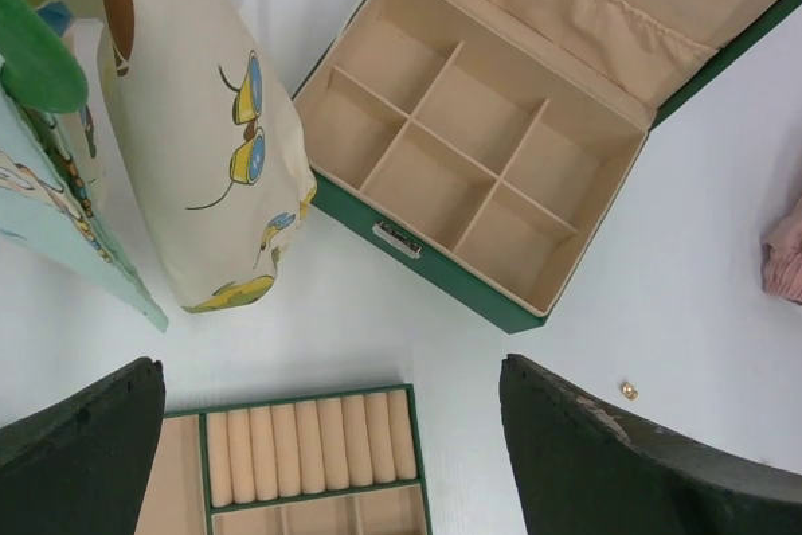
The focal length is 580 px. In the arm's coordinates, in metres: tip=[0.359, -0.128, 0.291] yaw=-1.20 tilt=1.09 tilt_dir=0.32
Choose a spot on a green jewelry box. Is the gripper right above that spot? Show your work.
Green jewelry box: pixel (480, 121)
Spot straight below the gripper: (293, 399)
Offset right in the picture ≈ 0.147 m
Offset up in the picture ≈ 0.220 m
Picture right, in the arm's axes = (cos(yaw), sin(yaw)) = (cos(-1.20), sin(-1.20)) = (0.362, -0.932)
Picture up, in the arm's axes = (-sin(yaw), cos(yaw)) = (0.932, 0.362)
Move = offset right * picture right + offset up * picture up = 0.147 * (0.362, -0.932) + 0.220 * (0.932, 0.362) = (0.258, -0.057) m
Goal = tip + move = (0.359, -0.128) + (0.258, -0.057) = (0.617, -0.185) m
Distance to move = sqrt(0.258^2 + (-0.057)^2) = 0.264 m
Lined up (within 0.02 m)? 0.264 >= 0.02, so no
